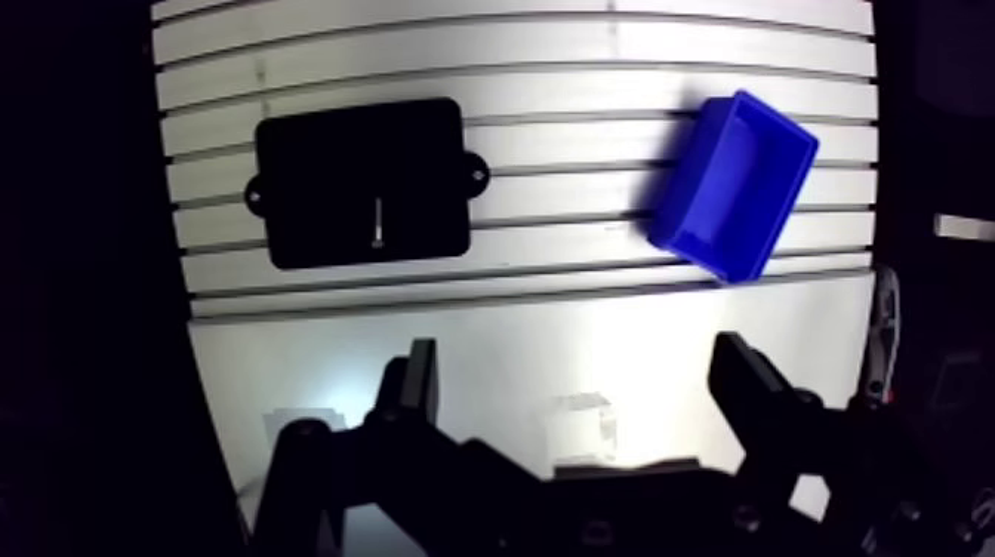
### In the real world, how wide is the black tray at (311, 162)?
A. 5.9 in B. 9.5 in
A.

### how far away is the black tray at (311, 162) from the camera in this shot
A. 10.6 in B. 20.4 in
B.

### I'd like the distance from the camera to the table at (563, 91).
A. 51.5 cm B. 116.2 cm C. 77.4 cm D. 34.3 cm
A.

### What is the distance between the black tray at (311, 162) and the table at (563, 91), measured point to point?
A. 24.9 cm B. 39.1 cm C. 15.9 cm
A.

